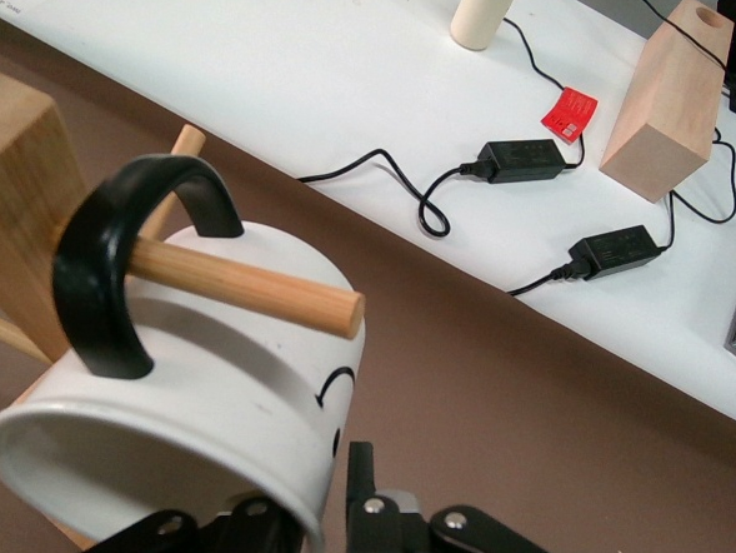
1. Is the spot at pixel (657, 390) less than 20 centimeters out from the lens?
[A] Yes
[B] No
B
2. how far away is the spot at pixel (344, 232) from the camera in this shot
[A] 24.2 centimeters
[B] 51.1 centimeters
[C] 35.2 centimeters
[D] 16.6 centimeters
B
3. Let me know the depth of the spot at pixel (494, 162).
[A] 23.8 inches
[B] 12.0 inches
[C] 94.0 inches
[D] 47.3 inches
A
